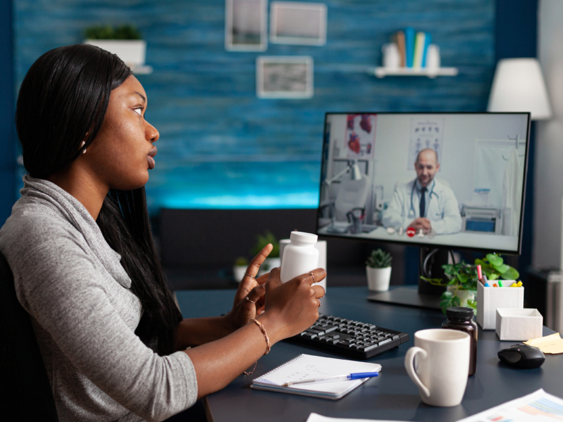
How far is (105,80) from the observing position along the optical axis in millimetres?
999

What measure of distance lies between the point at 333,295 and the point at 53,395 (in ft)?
2.92

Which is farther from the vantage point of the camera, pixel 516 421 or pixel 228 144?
pixel 228 144

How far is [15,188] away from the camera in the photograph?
3834 millimetres

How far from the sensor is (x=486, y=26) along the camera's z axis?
4233 millimetres

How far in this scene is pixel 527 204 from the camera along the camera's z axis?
14.4 ft

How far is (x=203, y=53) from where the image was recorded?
3.98 m

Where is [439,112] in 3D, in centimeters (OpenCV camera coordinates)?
(43, -27, 154)

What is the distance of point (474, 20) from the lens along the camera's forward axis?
13.8ft

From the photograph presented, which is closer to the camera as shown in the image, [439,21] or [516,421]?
[516,421]

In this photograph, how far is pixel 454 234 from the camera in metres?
1.50

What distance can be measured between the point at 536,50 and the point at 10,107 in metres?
3.92

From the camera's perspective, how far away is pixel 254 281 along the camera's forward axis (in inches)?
49.6

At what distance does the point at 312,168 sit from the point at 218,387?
3.38m

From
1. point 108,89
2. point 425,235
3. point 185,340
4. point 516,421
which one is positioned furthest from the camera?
point 425,235

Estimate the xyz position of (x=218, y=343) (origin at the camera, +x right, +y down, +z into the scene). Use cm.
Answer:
(-10, 22, 92)

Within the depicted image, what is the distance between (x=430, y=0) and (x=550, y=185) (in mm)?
1649

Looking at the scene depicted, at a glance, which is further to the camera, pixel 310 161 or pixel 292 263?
pixel 310 161

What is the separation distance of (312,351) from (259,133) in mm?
3114

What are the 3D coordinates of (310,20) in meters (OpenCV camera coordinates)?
(0.21, -1.38, 4.05)

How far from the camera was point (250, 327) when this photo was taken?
96cm

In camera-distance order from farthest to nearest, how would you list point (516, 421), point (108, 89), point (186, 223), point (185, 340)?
point (186, 223)
point (185, 340)
point (108, 89)
point (516, 421)

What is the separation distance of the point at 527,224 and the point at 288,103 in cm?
213
